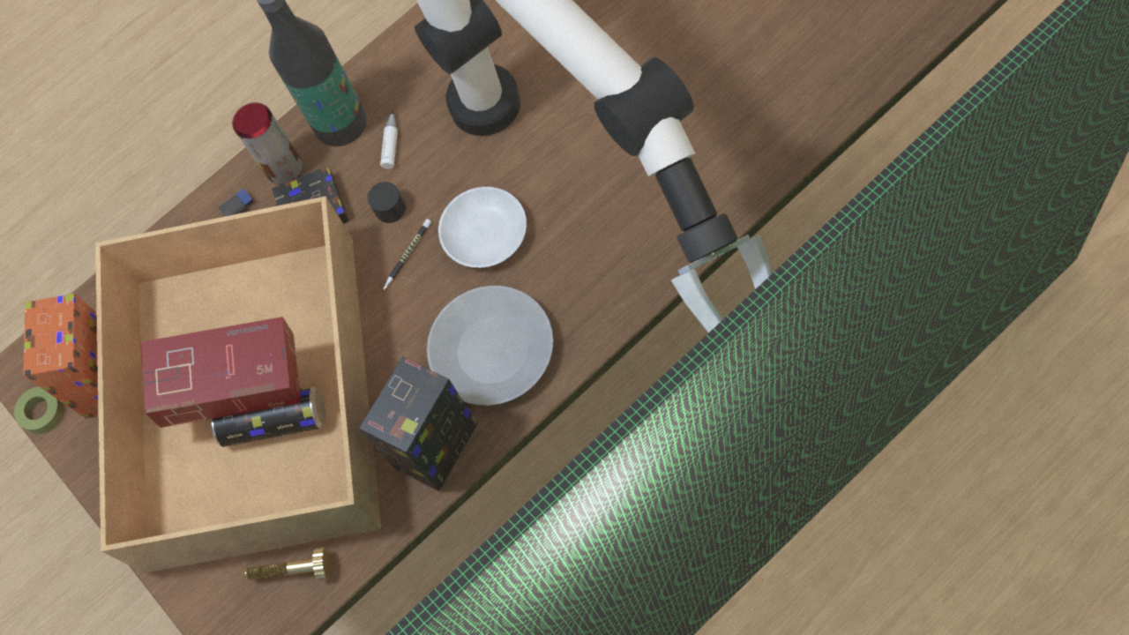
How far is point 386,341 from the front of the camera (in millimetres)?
1780

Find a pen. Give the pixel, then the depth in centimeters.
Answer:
[407, 251], 181.6 centimeters

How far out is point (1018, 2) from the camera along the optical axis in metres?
2.728

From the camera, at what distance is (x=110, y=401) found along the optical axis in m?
1.692

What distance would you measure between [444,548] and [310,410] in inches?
32.73

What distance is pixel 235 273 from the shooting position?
1844 millimetres

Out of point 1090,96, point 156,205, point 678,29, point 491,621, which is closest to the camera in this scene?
point 491,621

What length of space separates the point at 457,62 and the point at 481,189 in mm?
185

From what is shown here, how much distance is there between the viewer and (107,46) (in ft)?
9.828

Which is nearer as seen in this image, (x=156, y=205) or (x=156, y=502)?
(x=156, y=502)

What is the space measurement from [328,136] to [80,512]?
43.61 inches

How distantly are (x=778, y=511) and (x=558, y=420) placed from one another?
53.7cm

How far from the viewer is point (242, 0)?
9.816 feet

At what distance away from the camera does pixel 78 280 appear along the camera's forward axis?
278.4cm

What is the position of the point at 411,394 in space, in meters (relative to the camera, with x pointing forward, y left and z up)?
(1.567, 0.172, -0.087)

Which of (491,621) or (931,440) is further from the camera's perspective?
(931,440)

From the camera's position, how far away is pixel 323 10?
2953 millimetres

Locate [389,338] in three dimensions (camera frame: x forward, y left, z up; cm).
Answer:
(178.1, 22.4, -2.7)
